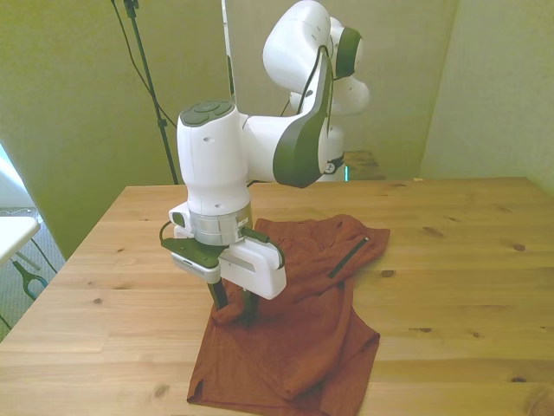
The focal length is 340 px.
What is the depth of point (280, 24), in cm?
60.0
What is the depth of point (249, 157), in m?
0.477
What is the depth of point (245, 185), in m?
0.461
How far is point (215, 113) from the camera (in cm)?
40.4
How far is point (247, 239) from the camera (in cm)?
47.2
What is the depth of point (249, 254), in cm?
45.7
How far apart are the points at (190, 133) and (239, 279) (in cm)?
21.7
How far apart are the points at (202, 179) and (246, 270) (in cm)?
14.3
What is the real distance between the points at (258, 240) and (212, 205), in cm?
7.7
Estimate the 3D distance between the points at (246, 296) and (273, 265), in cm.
9.2
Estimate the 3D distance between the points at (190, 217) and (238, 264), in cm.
9.3
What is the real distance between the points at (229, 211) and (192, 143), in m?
0.098
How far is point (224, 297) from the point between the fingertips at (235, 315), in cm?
3.6
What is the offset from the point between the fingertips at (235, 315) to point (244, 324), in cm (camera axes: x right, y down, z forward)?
1.9, 0.6, -3.0
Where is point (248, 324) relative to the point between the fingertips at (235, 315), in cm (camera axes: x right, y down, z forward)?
2.5, 0.6, -3.0
